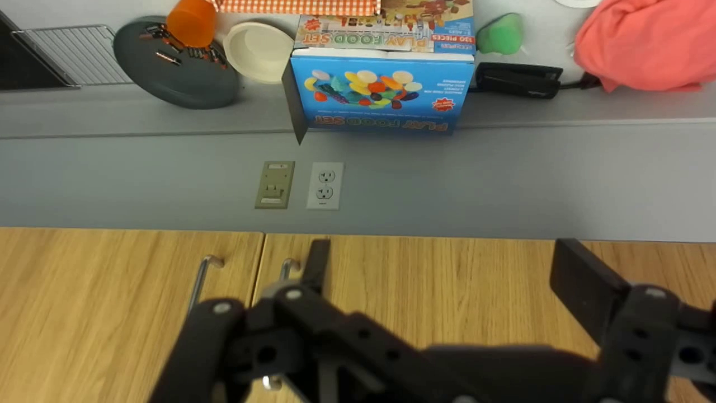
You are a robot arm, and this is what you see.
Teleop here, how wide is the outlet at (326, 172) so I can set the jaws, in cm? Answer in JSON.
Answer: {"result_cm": 6.6}
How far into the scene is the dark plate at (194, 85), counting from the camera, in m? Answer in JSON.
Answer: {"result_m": 0.938}
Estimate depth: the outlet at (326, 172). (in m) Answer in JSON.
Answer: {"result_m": 0.849}
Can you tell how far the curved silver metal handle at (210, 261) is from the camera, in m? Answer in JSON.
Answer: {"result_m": 0.378}
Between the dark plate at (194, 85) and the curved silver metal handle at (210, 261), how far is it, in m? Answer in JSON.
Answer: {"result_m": 0.687}
